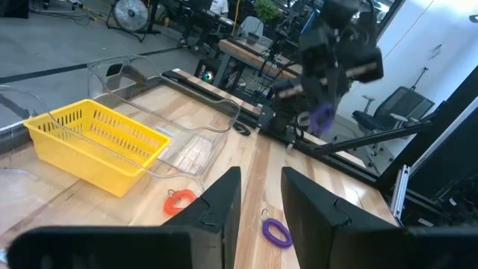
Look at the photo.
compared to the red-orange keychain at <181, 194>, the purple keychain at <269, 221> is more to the right in this shot.
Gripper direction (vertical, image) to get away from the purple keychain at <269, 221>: up.
